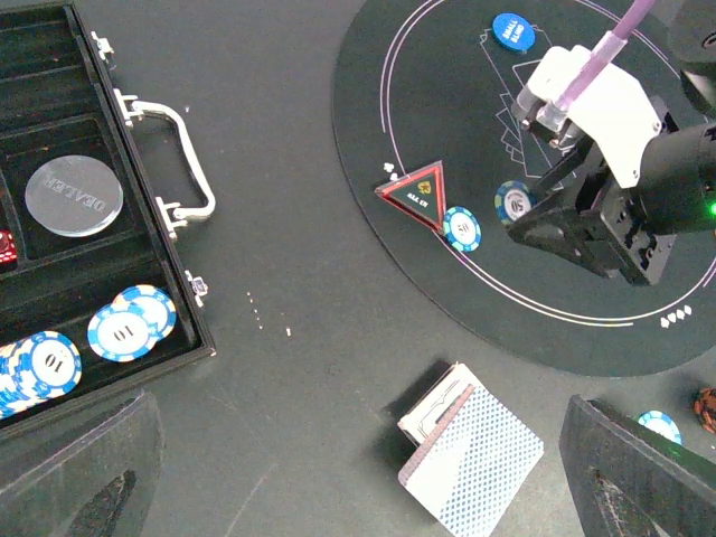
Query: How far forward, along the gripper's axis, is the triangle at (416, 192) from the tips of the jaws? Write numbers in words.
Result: Thirty centimetres.
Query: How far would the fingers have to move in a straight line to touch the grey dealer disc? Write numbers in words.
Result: Thirty-one centimetres.
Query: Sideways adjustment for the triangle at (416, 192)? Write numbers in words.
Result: Right by four centimetres.
